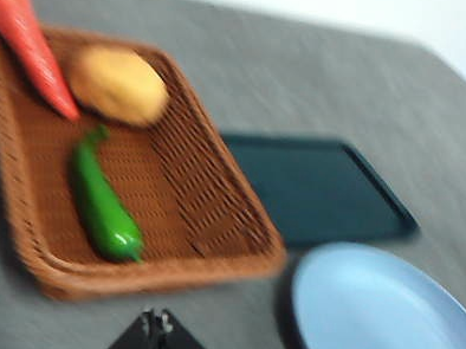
the brown woven wicker basket seen at (x=231, y=231) left-right relation to gripper: Right.
